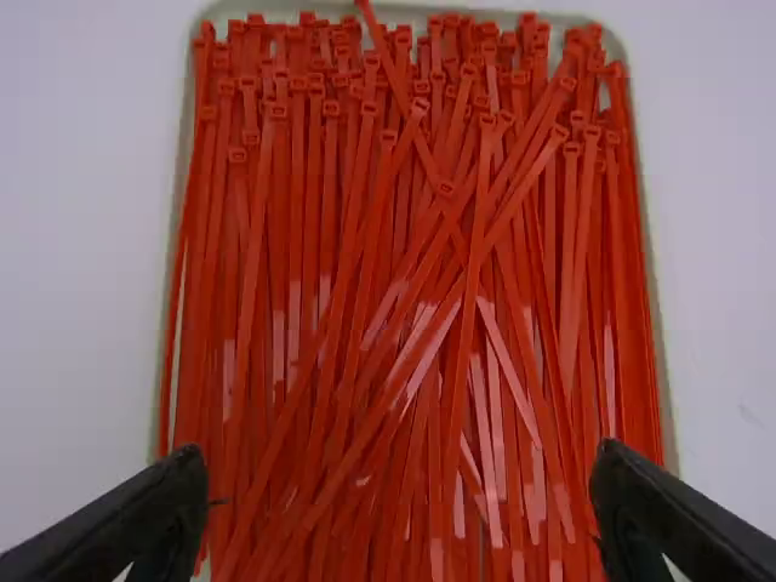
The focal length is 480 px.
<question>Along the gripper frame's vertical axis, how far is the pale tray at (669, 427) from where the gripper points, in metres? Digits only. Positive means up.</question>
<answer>-0.099</answer>
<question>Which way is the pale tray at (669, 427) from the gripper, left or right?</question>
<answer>right</answer>
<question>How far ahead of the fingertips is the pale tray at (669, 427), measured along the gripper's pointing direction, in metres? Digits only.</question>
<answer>0.122</answer>
